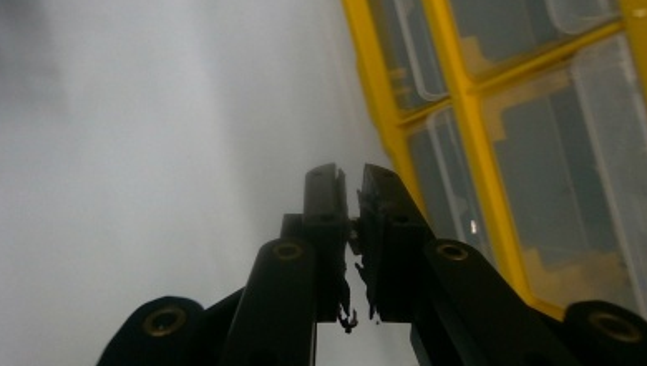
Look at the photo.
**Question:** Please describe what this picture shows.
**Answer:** A black robotic gripper with worn, ragged material between its jaws is positioned over a pale surface, beside a yellow-framed object with clear, compartment-like panels.

**Question:** Compute the depth of pixel [233, 199] in camera coordinates. Measure in inches. Answer in JSON.
**Answer:** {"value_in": 11.3}

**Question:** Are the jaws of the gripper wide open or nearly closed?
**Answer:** Nearly closed

**Question:** From the camera, how far is the organizer at [468, 136] (inches)? Answer in JSON.
**Answer:** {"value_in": 7.9}

**Question:** Estimate the real-world distance between the organizer at [468, 136] and pixel [203, 62]. Measure in inches. Answer in JSON.
**Answer:** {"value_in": 8.2}

